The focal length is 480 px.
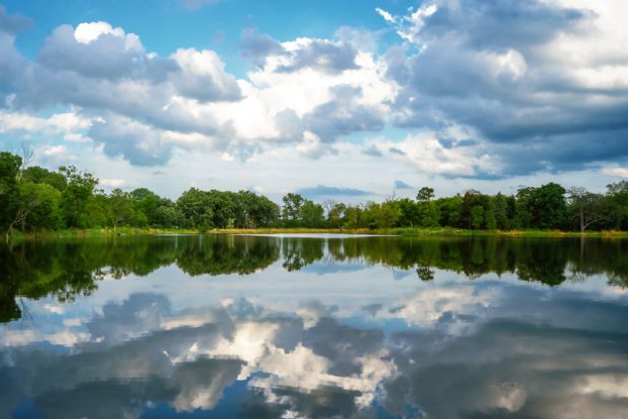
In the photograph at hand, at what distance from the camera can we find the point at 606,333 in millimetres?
11946

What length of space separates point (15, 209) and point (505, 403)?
225 feet

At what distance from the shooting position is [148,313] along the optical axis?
44.2 ft

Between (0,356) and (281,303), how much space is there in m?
8.04

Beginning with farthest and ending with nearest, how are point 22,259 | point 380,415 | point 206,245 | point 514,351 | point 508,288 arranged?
point 206,245
point 22,259
point 508,288
point 514,351
point 380,415

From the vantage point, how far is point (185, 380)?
7.76 m

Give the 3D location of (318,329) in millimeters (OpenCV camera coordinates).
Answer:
(105, 2952, 11641)

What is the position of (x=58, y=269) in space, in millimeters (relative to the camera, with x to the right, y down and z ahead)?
(-13656, 3193, 25066)

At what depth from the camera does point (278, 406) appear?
673 cm

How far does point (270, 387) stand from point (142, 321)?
617 centimetres

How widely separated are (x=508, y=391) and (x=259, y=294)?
10742 millimetres

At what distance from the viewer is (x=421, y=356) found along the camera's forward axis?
9377mm

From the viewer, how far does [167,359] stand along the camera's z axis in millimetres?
8866

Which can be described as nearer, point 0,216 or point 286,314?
point 286,314

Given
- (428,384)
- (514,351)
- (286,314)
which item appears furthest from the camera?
(286,314)

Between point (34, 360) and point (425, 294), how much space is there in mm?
12883

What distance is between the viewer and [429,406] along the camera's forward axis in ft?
22.6

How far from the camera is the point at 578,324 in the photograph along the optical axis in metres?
13.0

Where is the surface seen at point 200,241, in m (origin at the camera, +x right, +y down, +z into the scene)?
(-16.33, 4.69, 68.14)

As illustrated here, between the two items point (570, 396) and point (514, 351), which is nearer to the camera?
point (570, 396)

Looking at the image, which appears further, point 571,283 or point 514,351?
point 571,283

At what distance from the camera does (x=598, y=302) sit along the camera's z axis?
53.9 feet

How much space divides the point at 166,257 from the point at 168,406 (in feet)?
96.4
